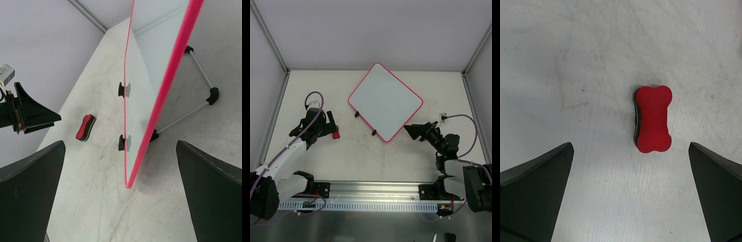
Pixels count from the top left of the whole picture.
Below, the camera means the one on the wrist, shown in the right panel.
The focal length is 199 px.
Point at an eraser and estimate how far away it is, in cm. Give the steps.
Location: (652, 119)
Edges: (652, 87), (653, 151)
Span in the image = √((653 - 652)² + (151 - 87)²) = 64 px
Actual span ≈ 6.8 cm
Distance from the camera = focal length · actual span / span in the image = 199 · 6.8 / 64 = 21.1 cm
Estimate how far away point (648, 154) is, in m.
0.23
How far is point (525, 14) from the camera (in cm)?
19.1
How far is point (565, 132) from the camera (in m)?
0.21
